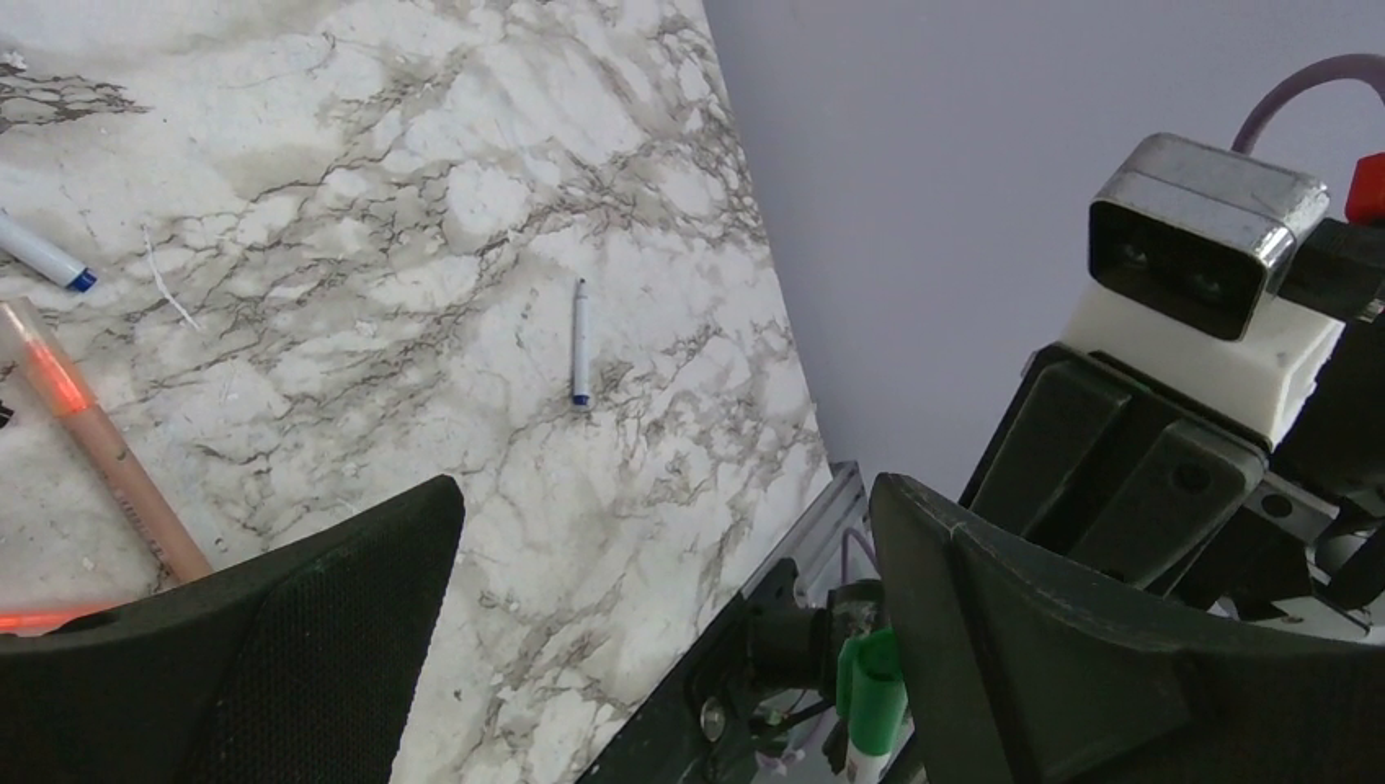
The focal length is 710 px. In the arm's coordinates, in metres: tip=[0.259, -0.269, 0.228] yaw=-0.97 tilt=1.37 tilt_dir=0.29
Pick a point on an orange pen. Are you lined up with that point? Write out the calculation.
Orange pen: at (146, 507)
Spot straight below the gripper: (189, 557)
Error right in the image ~ -0.021 m
Error up in the image ~ 0.015 m
Image right, in the arm's axes = (cos(yaw), sin(yaw)) = (cos(-0.97), sin(-0.97)) = (0.565, -0.825)
Image up, in the arm's axes = (-sin(yaw), cos(yaw)) = (0.825, 0.565)
Move = error right * image right + error up * image up = -0.021 * (0.565, -0.825) + 0.015 * (0.825, 0.565) = (0.001, 0.026) m
Goal = tip + move = (0.259, -0.269) + (0.001, 0.026) = (0.260, -0.243) m
Distance to move = sqrt(0.001**2 + 0.026**2) = 0.026 m
Lined up (within 0.02 m)? 0.026 >= 0.02, so no
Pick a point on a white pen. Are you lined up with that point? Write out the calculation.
White pen: at (578, 301)
Spot straight below the gripper: (189, 557)
Error right in the image ~ 0.195 m
Error up in the image ~ 0.187 m
Image right, in the arm's axes = (cos(yaw), sin(yaw)) = (cos(-0.97), sin(-0.97)) = (0.565, -0.825)
Image up, in the arm's axes = (-sin(yaw), cos(yaw)) = (0.825, 0.565)
Move = error right * image right + error up * image up = 0.195 * (0.565, -0.825) + 0.187 * (0.825, 0.565) = (0.264, -0.055) m
Goal = tip + move = (0.259, -0.269) + (0.264, -0.055) = (0.523, -0.324) m
Distance to move = sqrt(0.264**2 + (-0.055)**2) = 0.270 m
Lined up (within 0.02 m)? 0.270 >= 0.02, so no
